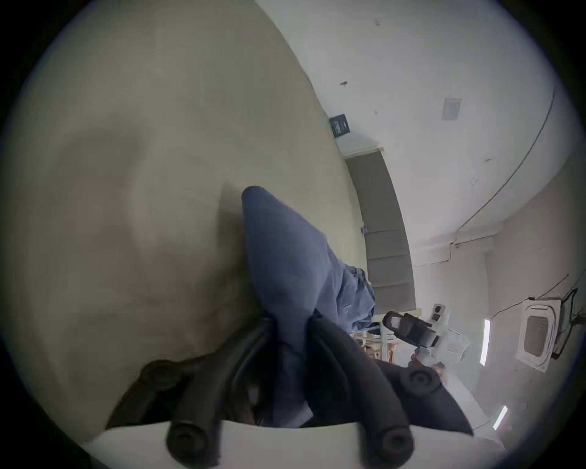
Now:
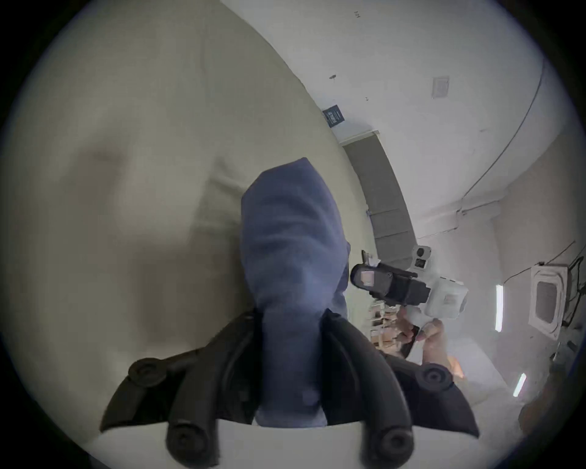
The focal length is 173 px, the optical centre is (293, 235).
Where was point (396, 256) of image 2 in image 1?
[388, 281]
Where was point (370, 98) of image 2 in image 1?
[379, 112]
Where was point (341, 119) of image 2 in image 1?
[347, 130]
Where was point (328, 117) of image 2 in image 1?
[333, 126]
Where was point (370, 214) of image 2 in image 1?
[365, 233]
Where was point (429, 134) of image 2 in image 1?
[435, 159]
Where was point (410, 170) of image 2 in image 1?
[411, 196]
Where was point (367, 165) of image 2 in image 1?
[368, 181]
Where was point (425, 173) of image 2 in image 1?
[425, 201]
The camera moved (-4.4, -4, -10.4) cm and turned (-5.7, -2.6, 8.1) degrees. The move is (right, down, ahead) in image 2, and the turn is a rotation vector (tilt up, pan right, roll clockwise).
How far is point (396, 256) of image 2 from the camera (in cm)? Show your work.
Same point in image 1: (388, 281)
Lens distortion: too large to triangulate
Estimated depth ≈ 97.7 cm
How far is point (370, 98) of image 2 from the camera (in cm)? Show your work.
Same point in image 1: (379, 112)
Lens distortion: too large to triangulate
Estimated depth ≈ 85.8 cm
